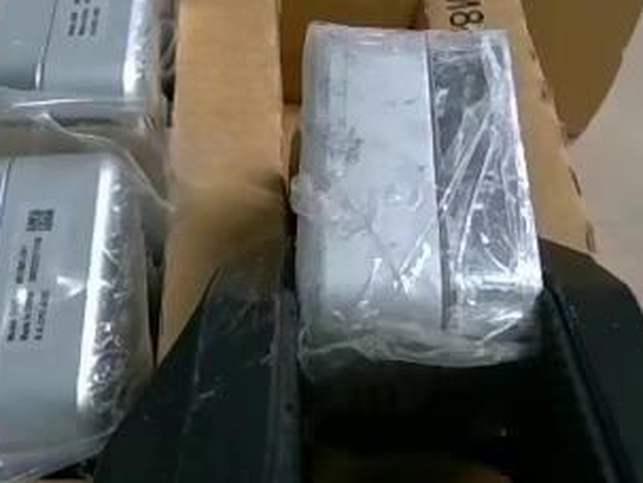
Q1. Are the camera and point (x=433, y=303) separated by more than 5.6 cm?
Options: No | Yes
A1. Yes

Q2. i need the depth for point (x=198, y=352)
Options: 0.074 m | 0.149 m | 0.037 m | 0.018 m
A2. 0.074 m

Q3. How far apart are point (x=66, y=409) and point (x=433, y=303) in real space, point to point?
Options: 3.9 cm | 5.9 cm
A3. 3.9 cm

